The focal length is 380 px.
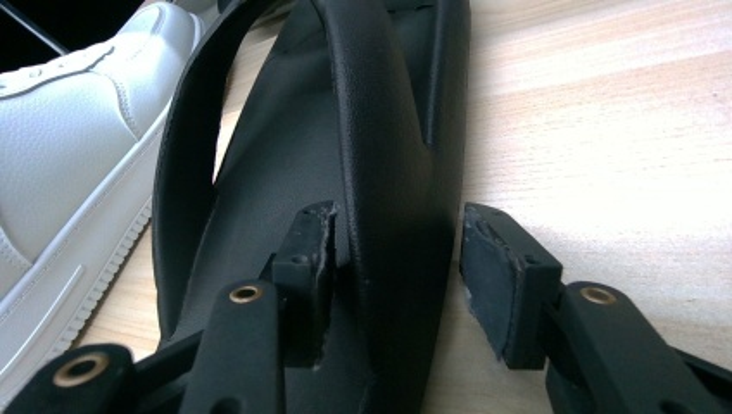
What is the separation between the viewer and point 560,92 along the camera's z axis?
13.1 cm

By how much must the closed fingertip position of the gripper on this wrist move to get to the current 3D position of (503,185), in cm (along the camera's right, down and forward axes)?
(3.7, -1.6, 1.1)

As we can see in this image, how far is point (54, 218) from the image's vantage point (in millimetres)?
183

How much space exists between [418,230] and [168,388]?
2.24 inches

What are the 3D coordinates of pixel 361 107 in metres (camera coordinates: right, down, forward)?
(-0.001, -0.020, 0.076)

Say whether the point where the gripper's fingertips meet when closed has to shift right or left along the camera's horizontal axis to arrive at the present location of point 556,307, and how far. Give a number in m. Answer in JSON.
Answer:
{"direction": "right", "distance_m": 0.026}

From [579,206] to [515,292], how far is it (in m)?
0.055

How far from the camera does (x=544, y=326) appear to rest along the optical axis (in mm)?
68

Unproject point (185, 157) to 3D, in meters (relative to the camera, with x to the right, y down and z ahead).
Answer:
(-0.075, -0.021, 0.156)

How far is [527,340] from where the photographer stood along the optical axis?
0.071 meters

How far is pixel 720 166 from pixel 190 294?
6.73 inches

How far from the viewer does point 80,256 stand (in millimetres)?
192

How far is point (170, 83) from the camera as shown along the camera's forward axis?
22.9 cm

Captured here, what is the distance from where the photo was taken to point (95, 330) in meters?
0.193

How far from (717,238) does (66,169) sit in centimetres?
25.6

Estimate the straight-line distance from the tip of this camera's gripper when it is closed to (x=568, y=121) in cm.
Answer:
7.1

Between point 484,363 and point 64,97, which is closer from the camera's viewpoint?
point 484,363

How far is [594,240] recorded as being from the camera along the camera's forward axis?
0.334 feet

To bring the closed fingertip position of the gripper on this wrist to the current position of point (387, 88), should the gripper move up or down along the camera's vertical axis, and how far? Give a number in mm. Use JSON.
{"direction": "up", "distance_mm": 34}

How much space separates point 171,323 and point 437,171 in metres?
0.110

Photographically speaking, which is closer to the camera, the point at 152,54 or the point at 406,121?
the point at 406,121

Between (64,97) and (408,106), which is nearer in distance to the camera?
(408,106)

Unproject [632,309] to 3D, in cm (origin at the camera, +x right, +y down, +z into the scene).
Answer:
(4.5, 1.7, 6.2)

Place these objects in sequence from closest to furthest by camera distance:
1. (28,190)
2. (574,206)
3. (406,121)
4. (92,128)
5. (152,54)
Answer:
1. (406,121)
2. (574,206)
3. (28,190)
4. (92,128)
5. (152,54)

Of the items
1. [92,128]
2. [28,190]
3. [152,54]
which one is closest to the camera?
[28,190]

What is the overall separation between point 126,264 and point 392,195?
19.7 centimetres

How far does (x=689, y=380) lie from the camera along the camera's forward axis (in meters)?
0.049
